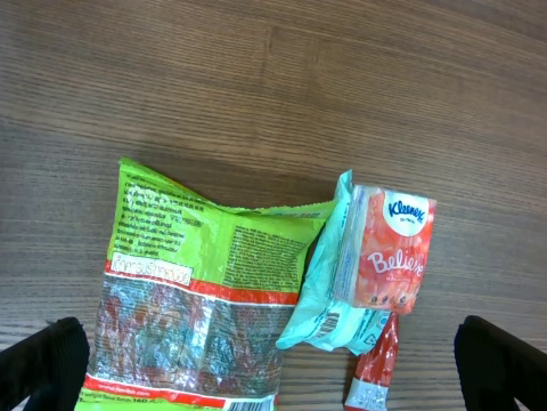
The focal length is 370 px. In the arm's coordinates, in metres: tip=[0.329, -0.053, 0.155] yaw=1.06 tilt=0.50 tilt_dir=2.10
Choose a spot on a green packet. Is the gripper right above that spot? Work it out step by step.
Green packet: pixel (205, 262)
Where the gripper would land: (212, 252)
Error right in the picture ~ -0.004 m
Error up in the picture ~ -0.006 m
Picture right, in the arm's axes = (cos(yaw), sin(yaw)) = (cos(1.06), sin(1.06)) = (0.489, 0.872)
Picture up, in the arm's axes = (-sin(yaw), cos(yaw)) = (-0.872, 0.489)
Move = error right * picture right + error up * picture up = -0.004 * (0.489, 0.872) + (-0.006) * (-0.872, 0.489) = (0.003, -0.006) m
New position = tip + move = (0.329, -0.053) + (0.003, -0.006) = (0.332, -0.059) m
Distance to move = sqrt(0.003**2 + (-0.006)**2) = 0.007 m
Lined up (within 0.02 m)? 0.007 < 0.02, so yes
